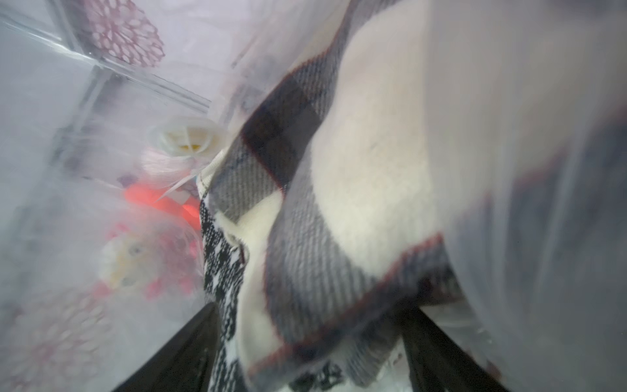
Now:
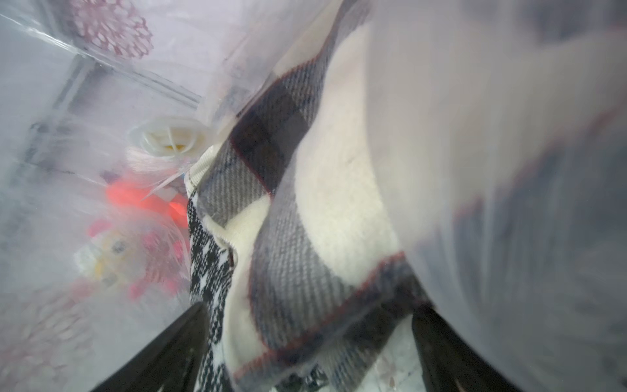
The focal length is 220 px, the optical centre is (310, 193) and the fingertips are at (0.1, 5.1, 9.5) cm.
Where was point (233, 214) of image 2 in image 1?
[245, 210]
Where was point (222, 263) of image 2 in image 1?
[234, 261]
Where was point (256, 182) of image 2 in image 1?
[267, 178]
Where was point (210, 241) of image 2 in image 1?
[221, 241]
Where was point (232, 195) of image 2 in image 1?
[244, 191]
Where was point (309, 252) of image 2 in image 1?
[329, 242]
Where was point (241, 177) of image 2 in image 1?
[252, 173]
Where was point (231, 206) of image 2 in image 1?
[243, 202]
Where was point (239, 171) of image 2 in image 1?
[251, 167]
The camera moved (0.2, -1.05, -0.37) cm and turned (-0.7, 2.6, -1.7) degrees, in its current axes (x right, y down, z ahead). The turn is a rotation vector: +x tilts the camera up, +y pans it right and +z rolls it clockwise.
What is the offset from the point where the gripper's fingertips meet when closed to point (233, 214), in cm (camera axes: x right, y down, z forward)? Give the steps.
In image 1: (245, 210)
Lens distortion: small
Corrected for the turn = (245, 210) rotated by (0.7, -2.6, 1.7) degrees = (234, 205)
Disparity in y = 205 − 214 = -9 px, too small to triangulate
Depth by eye ≈ 15.4 cm
Right of the camera = (x − centre x) × depth / focal length = (233 − 310) × 15.4 / 220 = -5.4 cm
Down from the camera = (y − centre y) × depth / focal length = (214 − 193) × 15.4 / 220 = 1.5 cm
Offset = (right, down, depth) − fingertips = (-5.4, 1.5, 15.4) − (0.1, 5.1, 9.5) = (-5.5, -3.6, 5.9) cm
Between the fingers? no
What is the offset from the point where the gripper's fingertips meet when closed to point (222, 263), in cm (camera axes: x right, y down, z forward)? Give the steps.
In image 1: (234, 261)
Lens distortion: small, but non-square pixels can throw off triangulation
Depth by eye ≈ 23.2 cm
Right of the camera ≈ -9.3 cm
Down from the camera ≈ 6.9 cm
Offset = (right, down, depth) − fingertips = (-9.3, 6.9, 23.2) − (0.1, 5.1, 9.5) = (-9.4, 1.8, 13.7) cm
Between the fingers? no
